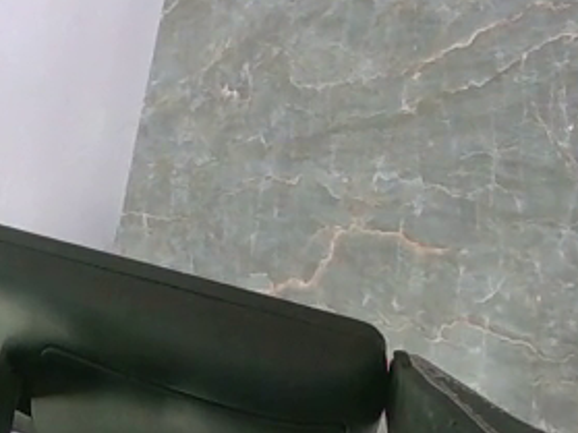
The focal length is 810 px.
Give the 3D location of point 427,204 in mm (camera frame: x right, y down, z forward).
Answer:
(65, -5, 393)

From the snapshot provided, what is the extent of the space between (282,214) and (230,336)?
0.35 m

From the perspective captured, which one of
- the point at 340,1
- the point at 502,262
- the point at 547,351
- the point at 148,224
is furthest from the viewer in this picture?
the point at 148,224

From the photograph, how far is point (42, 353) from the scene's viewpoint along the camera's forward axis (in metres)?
0.14

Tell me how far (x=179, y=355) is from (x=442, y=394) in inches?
1.72

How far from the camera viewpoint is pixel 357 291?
1.393ft

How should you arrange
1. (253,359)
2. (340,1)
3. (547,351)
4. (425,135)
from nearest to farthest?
(253,359), (547,351), (425,135), (340,1)

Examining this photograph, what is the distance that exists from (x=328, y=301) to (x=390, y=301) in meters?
0.05

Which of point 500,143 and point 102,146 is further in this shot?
point 102,146

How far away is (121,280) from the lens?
143 mm

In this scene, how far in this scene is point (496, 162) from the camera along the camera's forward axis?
1.191 ft

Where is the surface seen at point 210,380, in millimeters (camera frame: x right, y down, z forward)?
(-13, 28, 134)

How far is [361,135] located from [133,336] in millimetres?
313

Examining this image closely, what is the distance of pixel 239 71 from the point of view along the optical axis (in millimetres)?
541

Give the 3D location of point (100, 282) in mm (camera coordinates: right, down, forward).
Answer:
(-34, 12, 142)

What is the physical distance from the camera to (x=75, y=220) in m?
0.72

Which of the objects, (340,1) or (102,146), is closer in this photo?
(340,1)

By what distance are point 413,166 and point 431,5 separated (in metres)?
0.08

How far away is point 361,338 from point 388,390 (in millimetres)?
12

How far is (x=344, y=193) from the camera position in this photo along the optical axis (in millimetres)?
443

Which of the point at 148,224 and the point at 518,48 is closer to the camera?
the point at 518,48

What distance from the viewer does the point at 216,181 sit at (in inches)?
21.69

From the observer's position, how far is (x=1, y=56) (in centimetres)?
64.9
